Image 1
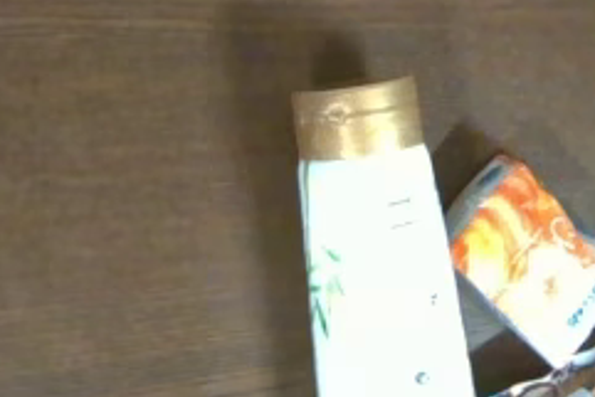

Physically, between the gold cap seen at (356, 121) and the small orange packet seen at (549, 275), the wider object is the small orange packet.
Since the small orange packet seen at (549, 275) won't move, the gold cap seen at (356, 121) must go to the right in the image to meet it.
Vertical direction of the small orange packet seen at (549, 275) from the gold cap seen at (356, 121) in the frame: down
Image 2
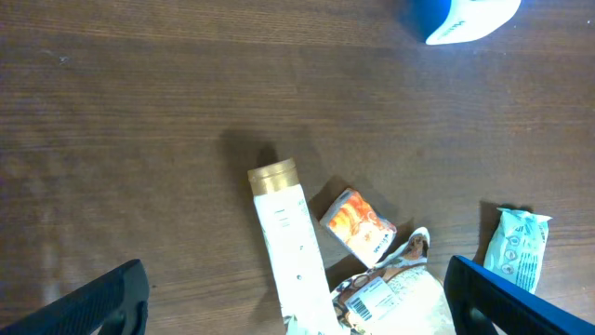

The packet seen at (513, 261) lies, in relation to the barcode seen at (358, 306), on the right side of it in the image.
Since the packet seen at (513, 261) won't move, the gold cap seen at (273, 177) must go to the right in the image to meet it.
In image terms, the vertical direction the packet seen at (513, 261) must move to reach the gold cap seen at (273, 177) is up.
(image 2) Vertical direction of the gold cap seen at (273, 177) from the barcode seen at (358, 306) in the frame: up
